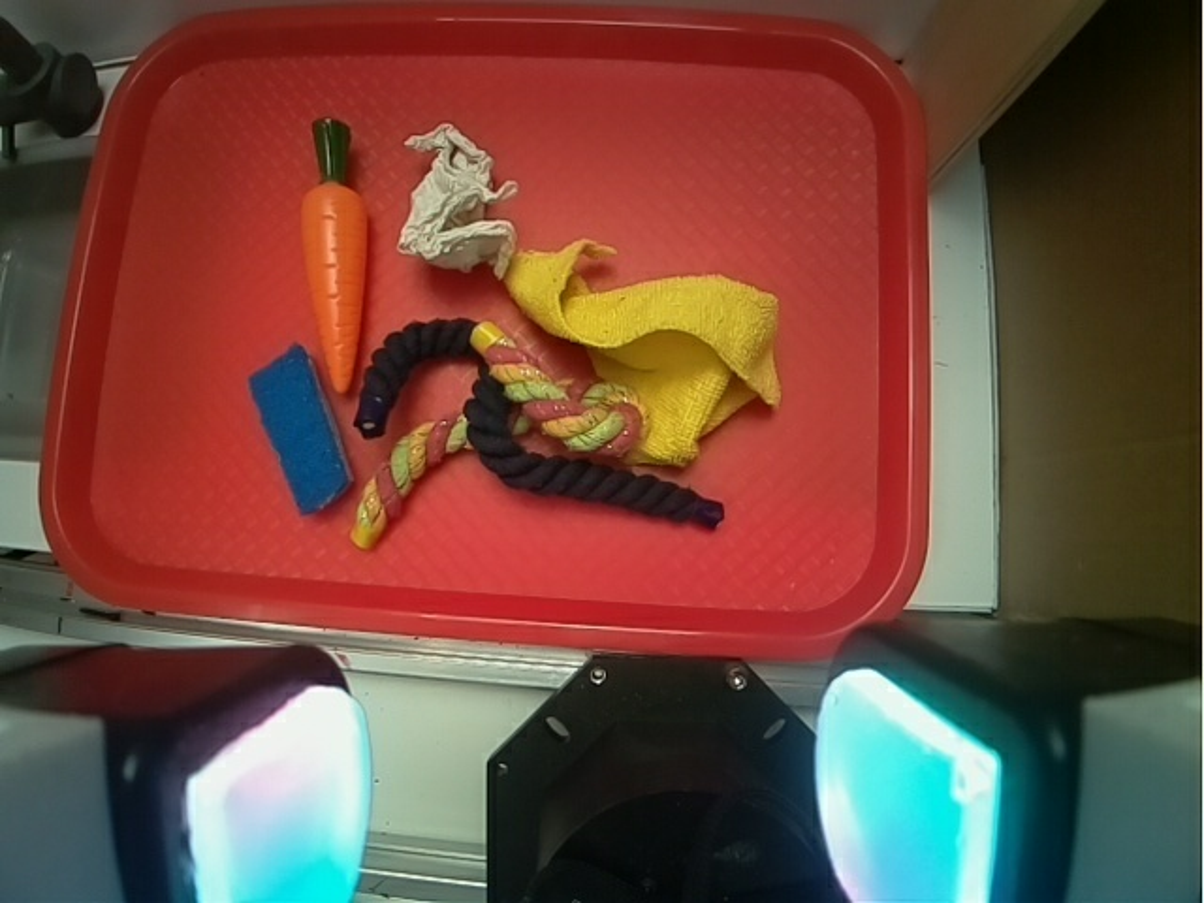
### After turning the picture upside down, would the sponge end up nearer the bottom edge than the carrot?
No.

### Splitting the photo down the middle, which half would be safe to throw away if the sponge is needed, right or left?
Right.

